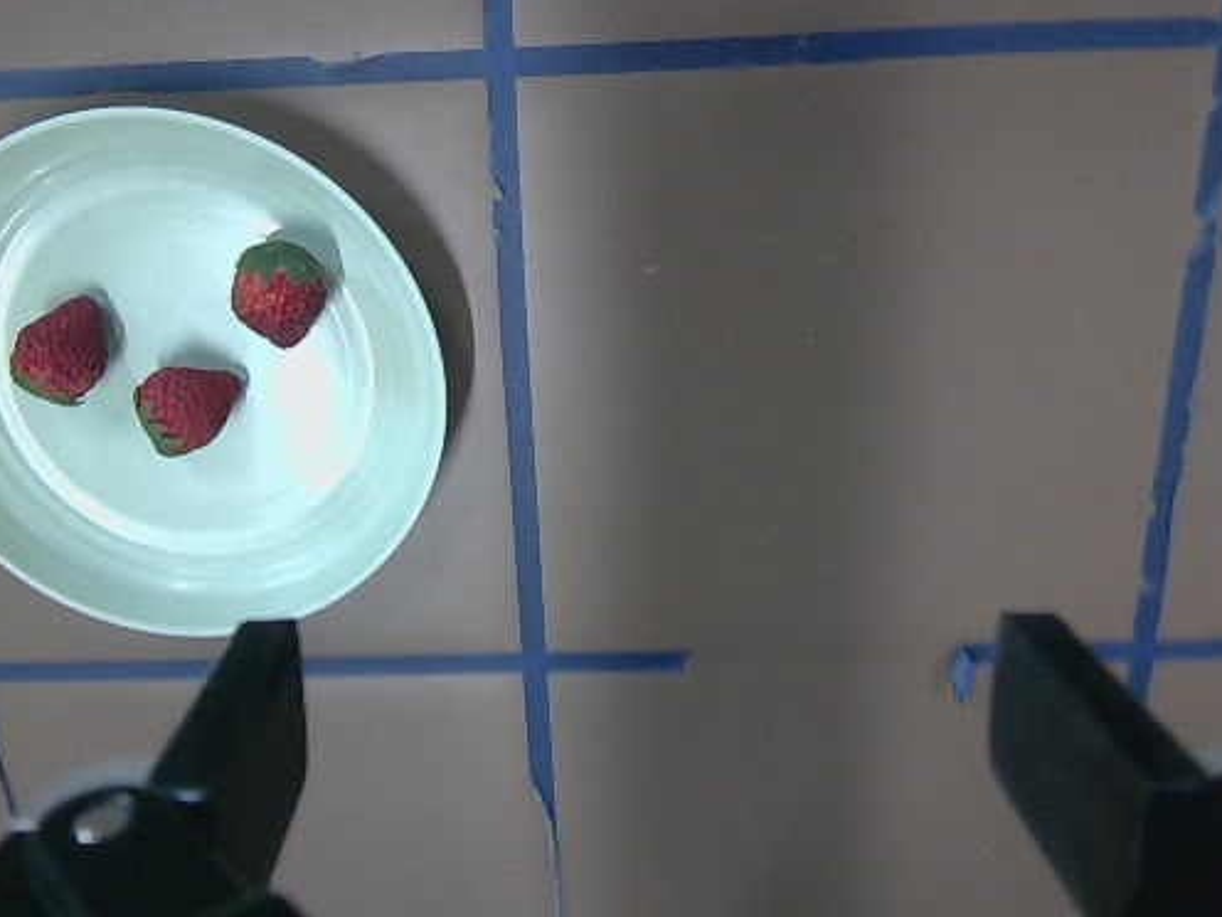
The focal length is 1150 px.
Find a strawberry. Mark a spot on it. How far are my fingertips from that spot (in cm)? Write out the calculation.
Where the fingertips would meet: at (644, 642), depth ≈ 15.9 cm
Strawberry: at (62, 356), depth ≈ 39.9 cm
Ahead = object depth − fingertip depth = 39.9 − 15.9 = 24.0 cm
Right of the fingertips ≈ -18.4 cm
Down from the fingertips ≈ -4.1 cm
Total distance = √(ahead² + right² + down²) = √(24.0² + (-18.4)² + (-4.1)²) = 30.5 cm
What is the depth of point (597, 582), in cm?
44.9
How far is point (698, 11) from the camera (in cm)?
37.6
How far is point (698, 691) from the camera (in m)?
0.464
